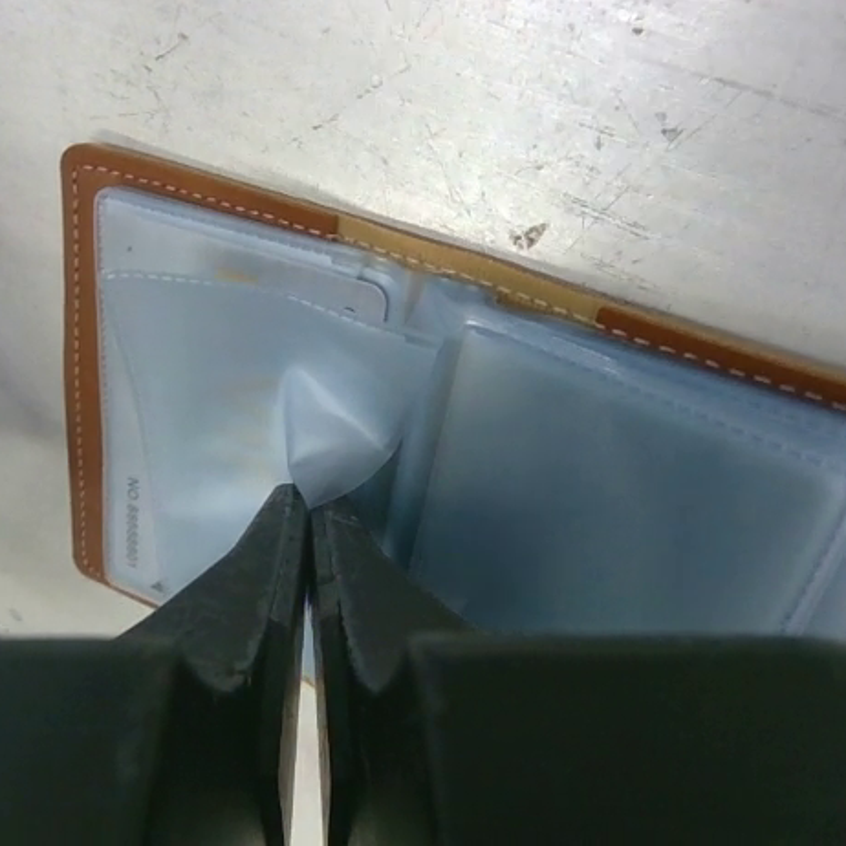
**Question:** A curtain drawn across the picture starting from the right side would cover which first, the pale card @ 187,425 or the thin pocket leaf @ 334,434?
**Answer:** The thin pocket leaf

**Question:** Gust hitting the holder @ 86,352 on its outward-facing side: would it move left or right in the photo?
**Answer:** Right

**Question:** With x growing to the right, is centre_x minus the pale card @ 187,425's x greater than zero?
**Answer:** Yes

